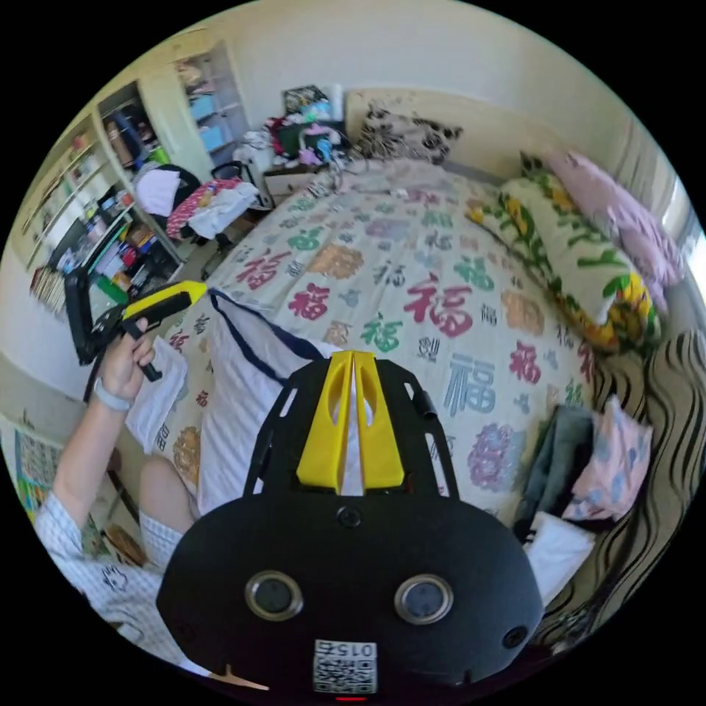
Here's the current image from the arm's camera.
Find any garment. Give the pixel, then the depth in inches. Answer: (235,397), 18.9 inches
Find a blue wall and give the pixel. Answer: This photo doesn't show any blue wall.
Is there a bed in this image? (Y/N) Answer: Y
